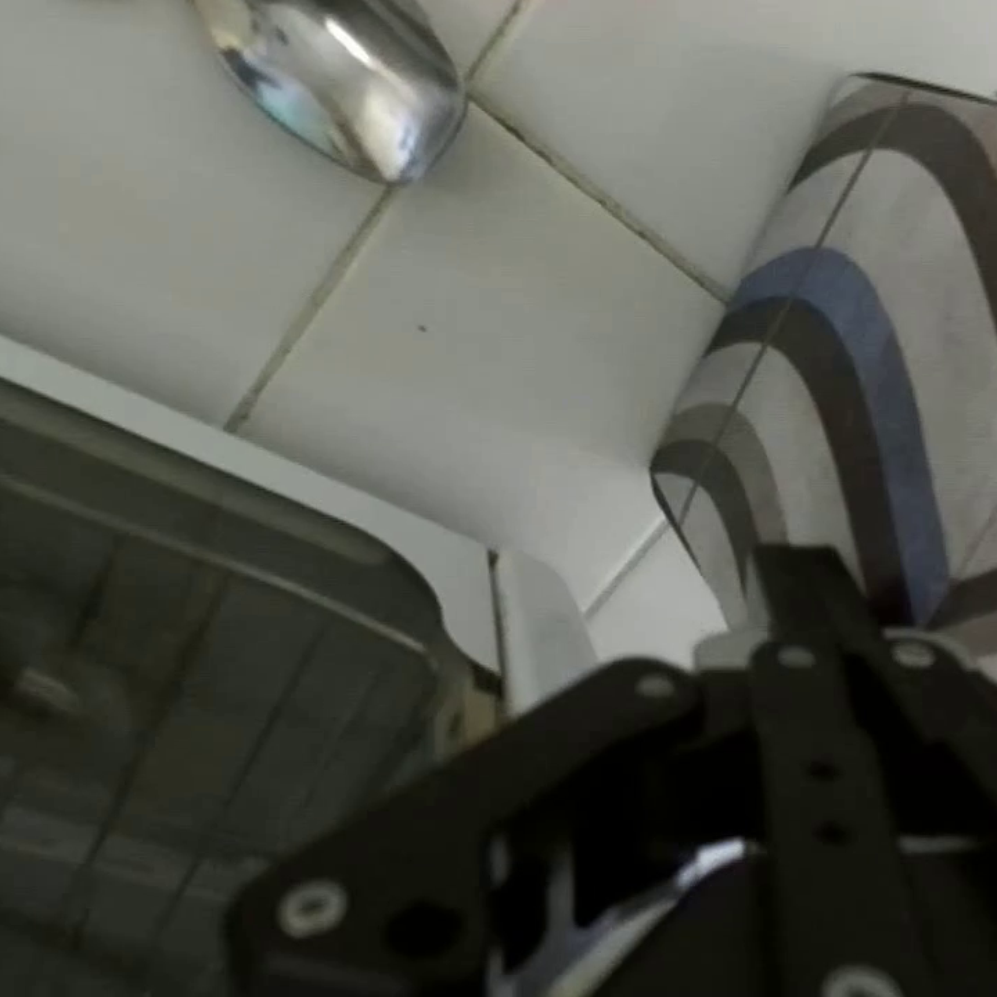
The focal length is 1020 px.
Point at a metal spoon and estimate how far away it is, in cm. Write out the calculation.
Location: (344, 67)
Edge pixels: (247, 92), (464, 92)
Size in pixels = 464 - 247 = 217 px
Physical size ≈ 4.4 cm
Distance = focal length · physical size / size in pixels = 1020 · 4.4 / 217 = 20.7 cm
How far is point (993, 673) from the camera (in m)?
0.153
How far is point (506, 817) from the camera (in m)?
0.097
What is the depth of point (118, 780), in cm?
21.9
